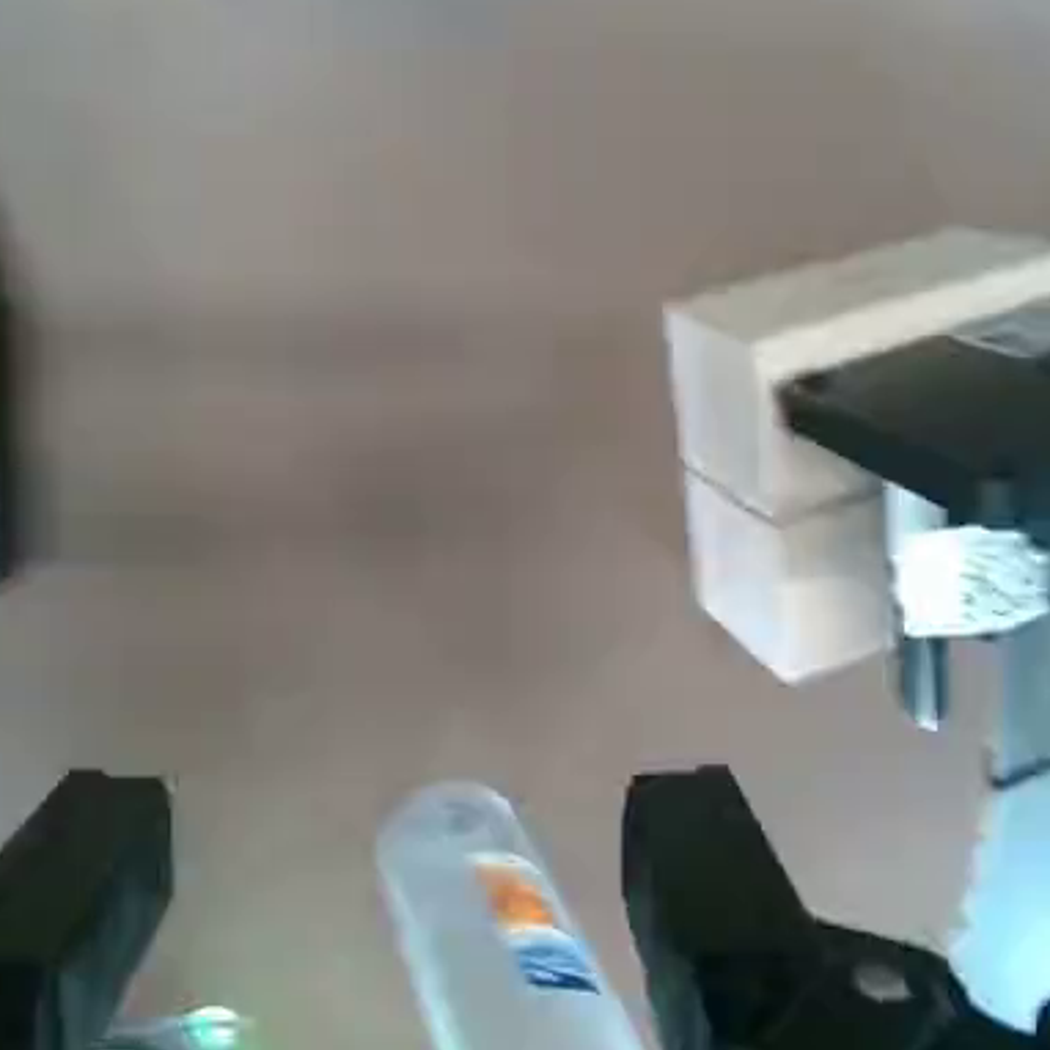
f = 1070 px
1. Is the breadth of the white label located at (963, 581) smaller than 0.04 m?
no
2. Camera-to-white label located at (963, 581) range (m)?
0.419 m
